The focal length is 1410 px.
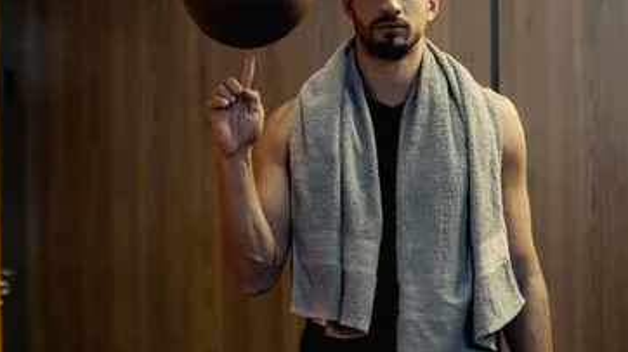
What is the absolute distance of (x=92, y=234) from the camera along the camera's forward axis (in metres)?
4.20

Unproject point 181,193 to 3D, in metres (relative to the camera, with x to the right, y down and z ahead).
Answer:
(-0.39, 0.05, 4.17)

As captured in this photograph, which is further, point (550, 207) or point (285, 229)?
point (550, 207)

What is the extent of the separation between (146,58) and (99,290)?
0.70 meters

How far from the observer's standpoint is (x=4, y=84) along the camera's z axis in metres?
3.91

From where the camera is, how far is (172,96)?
4153 mm

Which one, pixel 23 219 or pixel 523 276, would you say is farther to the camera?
pixel 23 219

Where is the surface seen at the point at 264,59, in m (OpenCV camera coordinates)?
(-0.14, -0.34, 4.12)

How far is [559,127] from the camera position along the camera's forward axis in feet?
13.5

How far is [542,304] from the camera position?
2643 mm

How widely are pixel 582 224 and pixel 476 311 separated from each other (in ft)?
5.57

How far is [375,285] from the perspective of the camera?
8.29 ft

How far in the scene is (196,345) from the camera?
4.20 metres

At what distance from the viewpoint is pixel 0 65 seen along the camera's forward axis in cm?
388

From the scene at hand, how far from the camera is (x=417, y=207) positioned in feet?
8.47

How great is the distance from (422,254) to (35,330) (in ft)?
6.45

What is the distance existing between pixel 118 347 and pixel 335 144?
1.82 m

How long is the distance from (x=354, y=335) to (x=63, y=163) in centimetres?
187

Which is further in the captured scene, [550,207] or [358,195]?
[550,207]

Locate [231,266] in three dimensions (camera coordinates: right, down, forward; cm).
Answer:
(-15, 16, 254)

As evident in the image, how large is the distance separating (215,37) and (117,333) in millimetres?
2085
